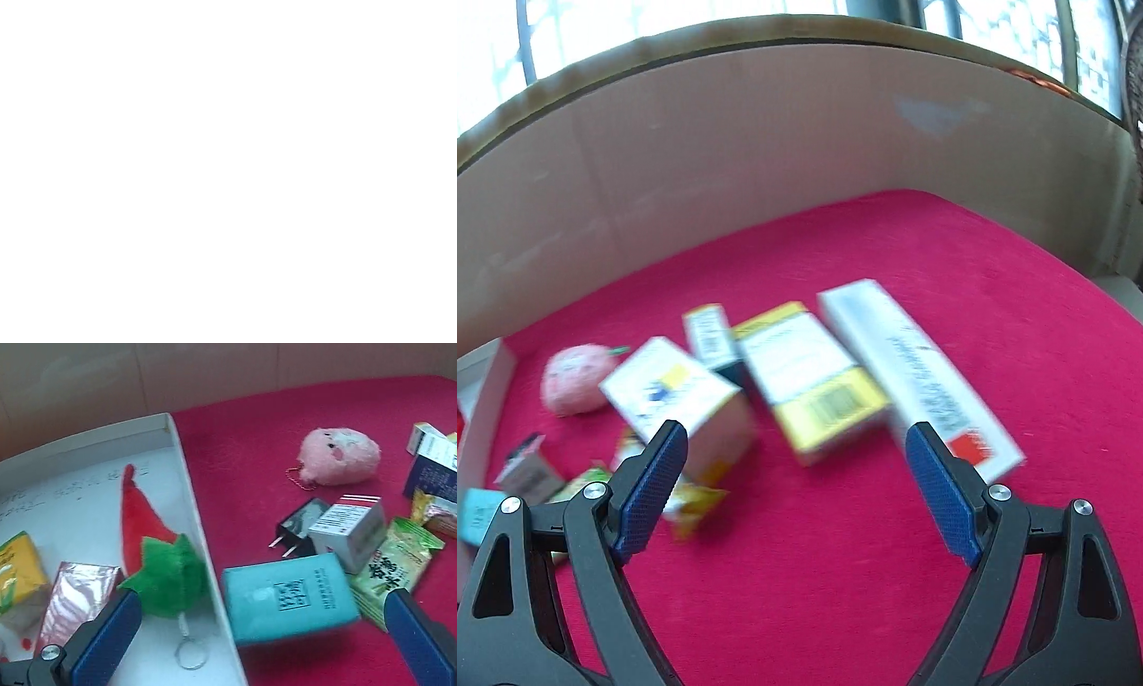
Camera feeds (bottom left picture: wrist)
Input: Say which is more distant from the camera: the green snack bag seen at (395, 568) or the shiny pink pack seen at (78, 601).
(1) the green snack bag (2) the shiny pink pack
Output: 1
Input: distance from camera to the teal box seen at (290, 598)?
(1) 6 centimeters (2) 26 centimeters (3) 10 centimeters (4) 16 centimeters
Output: 4
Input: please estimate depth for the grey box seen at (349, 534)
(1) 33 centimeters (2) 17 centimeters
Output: 2
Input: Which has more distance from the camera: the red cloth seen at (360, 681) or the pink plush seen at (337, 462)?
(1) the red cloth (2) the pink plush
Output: 2
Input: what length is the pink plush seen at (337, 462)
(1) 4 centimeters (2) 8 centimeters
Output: 2
